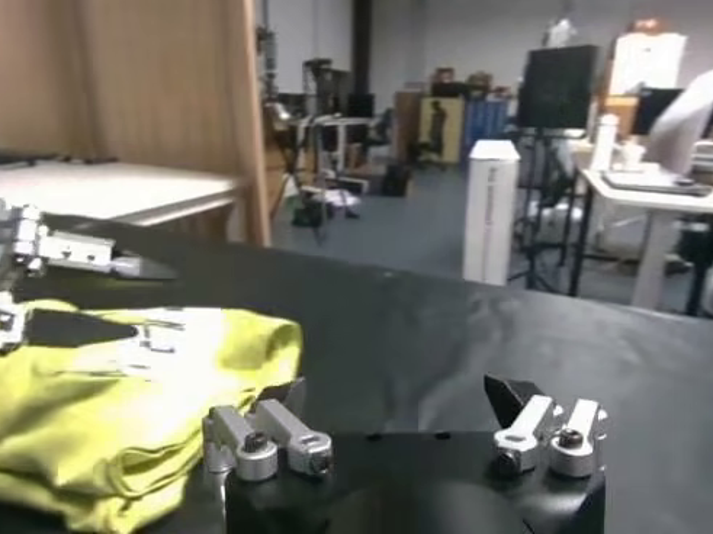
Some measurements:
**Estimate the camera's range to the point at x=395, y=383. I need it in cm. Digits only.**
39.6

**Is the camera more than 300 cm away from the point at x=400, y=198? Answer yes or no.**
yes

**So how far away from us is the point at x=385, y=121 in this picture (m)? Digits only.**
7.335

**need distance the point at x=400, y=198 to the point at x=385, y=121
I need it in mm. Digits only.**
2538

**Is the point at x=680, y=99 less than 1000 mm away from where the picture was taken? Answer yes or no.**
no

